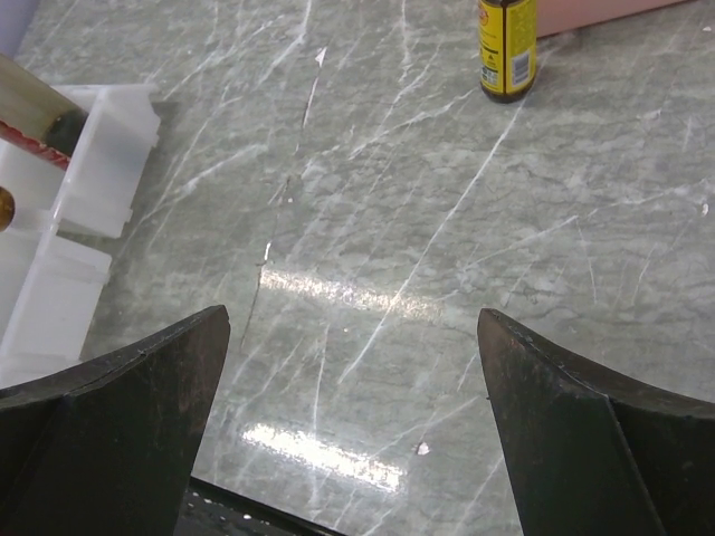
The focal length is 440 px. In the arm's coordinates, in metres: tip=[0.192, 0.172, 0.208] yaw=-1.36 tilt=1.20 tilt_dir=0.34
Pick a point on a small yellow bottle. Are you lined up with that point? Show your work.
Small yellow bottle: pixel (507, 21)
Going straight down, the gripper lands at: (448, 365)
Offset right in the picture ≈ 0.067 m
Offset up in the picture ≈ 0.219 m
Picture right, in the arm's axes = (cos(yaw), sin(yaw)) = (cos(-1.36), sin(-1.36)) = (0.209, -0.978)
Picture up, in the arm's axes = (-sin(yaw), cos(yaw)) = (0.978, 0.209)
Move = offset right × picture right + offset up × picture up = 0.067 × (0.209, -0.978) + 0.219 × (0.978, 0.209) = (0.228, -0.020) m
New position = tip + move = (0.192, 0.172) + (0.228, -0.020) = (0.420, 0.152) m
Distance to move = √(0.228² + (-0.020)²) = 0.229 m
Lined up (within 0.02 m)? 0.229 ≥ 0.02, so no
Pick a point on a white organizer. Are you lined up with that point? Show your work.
White organizer: pixel (53, 276)
Going straight down, the gripper lands at: (448, 365)
Offset right in the picture ≈ -0.340 m
Offset up in the picture ≈ 0.081 m
Picture right, in the arm's axes = (cos(yaw), sin(yaw)) = (cos(-1.36), sin(-1.36)) = (0.209, -0.978)
Picture up, in the arm's axes = (-sin(yaw), cos(yaw)) = (0.978, 0.209)
Move = offset right × picture right + offset up × picture up = -0.340 × (0.209, -0.978) + 0.081 × (0.978, 0.209) = (0.008, 0.349) m
New position = tip + move = (0.192, 0.172) + (0.008, 0.349) = (0.200, 0.521) m
Distance to move = √(0.008² + 0.349²) = 0.349 m
Lined up (within 0.02 m)? 0.349 ≥ 0.02, so no
